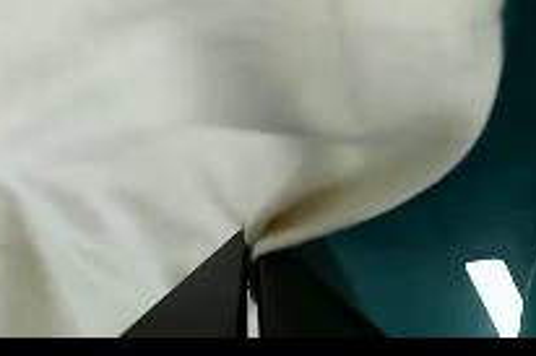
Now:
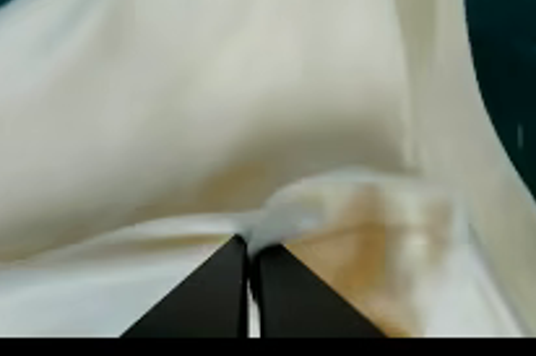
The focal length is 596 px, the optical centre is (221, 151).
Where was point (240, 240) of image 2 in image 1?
on the gripper
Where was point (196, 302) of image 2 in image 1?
on the gripper
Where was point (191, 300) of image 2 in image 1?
on the gripper
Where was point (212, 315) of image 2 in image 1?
on the gripper
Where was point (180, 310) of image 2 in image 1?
on the gripper
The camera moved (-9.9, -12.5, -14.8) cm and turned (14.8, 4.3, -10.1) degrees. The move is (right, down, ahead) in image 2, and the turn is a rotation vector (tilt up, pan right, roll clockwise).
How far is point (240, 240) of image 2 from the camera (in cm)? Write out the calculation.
In image 1: it moves with the camera, so can't triangulate
Depth by eye ≈ 18.7 cm
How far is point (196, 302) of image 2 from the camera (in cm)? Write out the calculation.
In image 1: it moves with the camera, so can't triangulate
Depth by eye ≈ 14.1 cm
